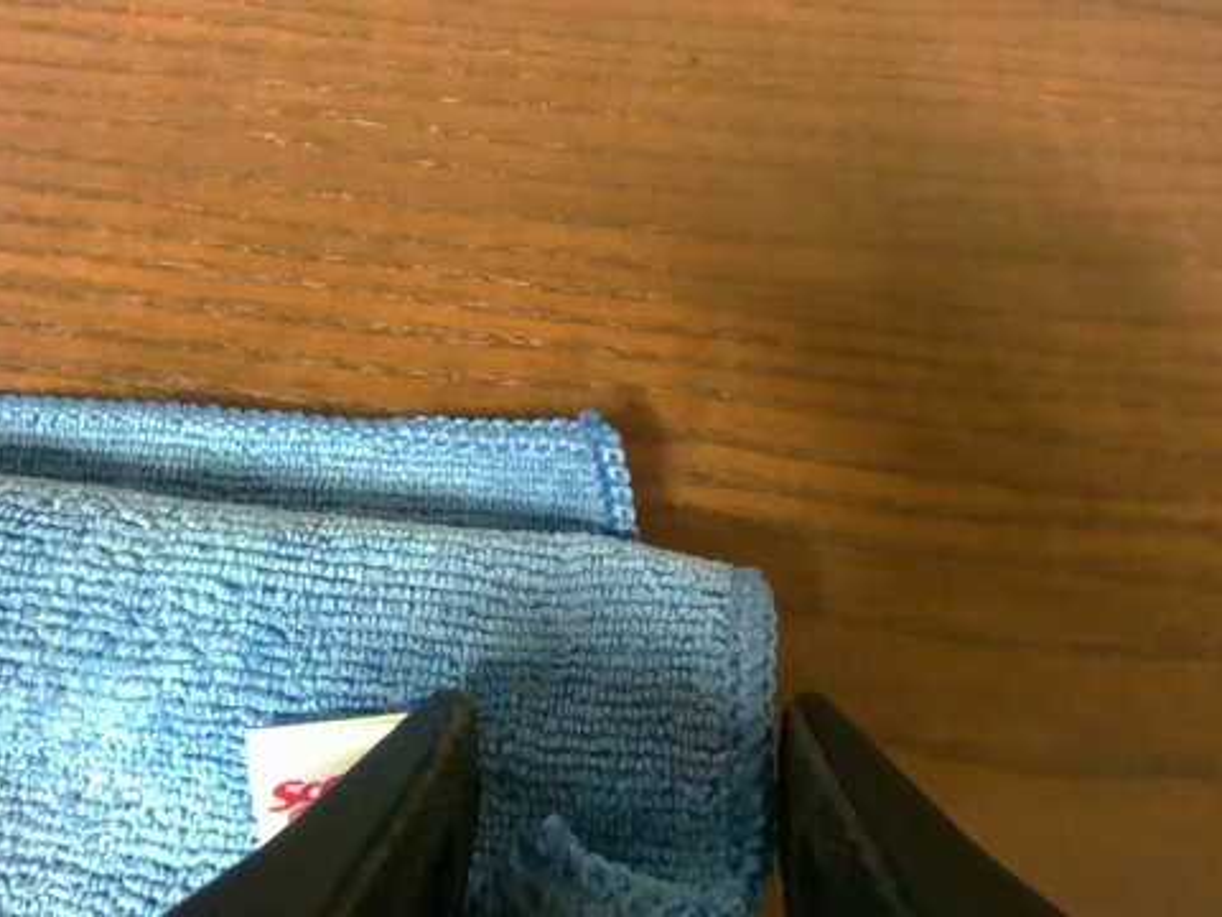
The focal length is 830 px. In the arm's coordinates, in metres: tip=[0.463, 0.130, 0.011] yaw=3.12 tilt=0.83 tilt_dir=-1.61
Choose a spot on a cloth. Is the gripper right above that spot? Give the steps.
Cloth: pixel (131, 582)
Spot straight below the gripper: (622, 758)
Error right in the picture ≈ -0.060 m
Error up in the picture ≈ 0.019 m
Picture right, in the arm's axes = (cos(yaw), sin(yaw)) = (cos(3.12), sin(3.12)) = (-1.000, 0.022)
Picture up, in the arm's axes = (-sin(yaw), cos(yaw)) = (-0.022, -1.000)
Move = error right * picture right + error up * picture up = -0.060 * (-1.000, 0.022) + 0.019 * (-0.022, -1.000) = (0.060, -0.020) m
New position = tip + move = (0.463, 0.130) + (0.060, -0.020) = (0.523, 0.110) m
Length of the move = sqrt(0.060^2 + (-0.020)^2) = 0.063 m
Lined up (within 0.02 m)? 0.063 >= 0.02, so no
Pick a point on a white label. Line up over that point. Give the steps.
White label: pixel (301, 755)
Spot straight below the gripper: (622, 758)
Error right in the picture ≈ -0.037 m
Error up in the picture ≈ 0.000 m
Picture right, in the arm's axes = (cos(yaw), sin(yaw)) = (cos(3.12), sin(3.12)) = (-1.000, 0.022)
Picture up, in the arm's axes = (-sin(yaw), cos(yaw)) = (-0.022, -1.000)
Move = error right * picture right + error up * picture up = -0.037 * (-1.000, 0.022) + 0.000 * (-0.022, -1.000) = (0.037, -0.001) m
New position = tip + move = (0.463, 0.130) + (0.037, -0.001) = (0.500, 0.129) m
Length of the move = sqrt(0.037^2 + (-0.001)^2) = 0.037 m
Lined up before moving (within 0.02 m)? 0.037 >= 0.02, so no
